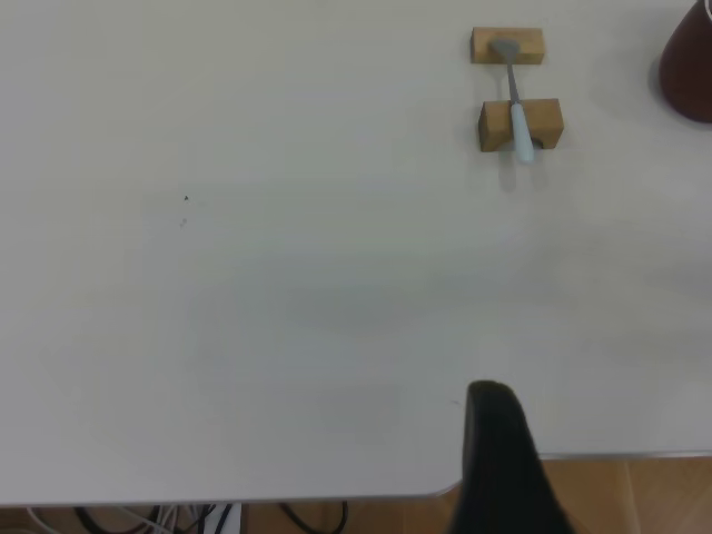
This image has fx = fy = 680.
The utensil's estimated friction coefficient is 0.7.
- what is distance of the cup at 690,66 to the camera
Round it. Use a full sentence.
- Relative to the camera, the cup at 690,66 sits at a depth of 54 cm.
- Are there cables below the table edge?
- Yes, there are cables below the table edge.
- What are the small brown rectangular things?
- Wooden blocks
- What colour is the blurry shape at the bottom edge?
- It is black.
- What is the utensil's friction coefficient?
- 0.7
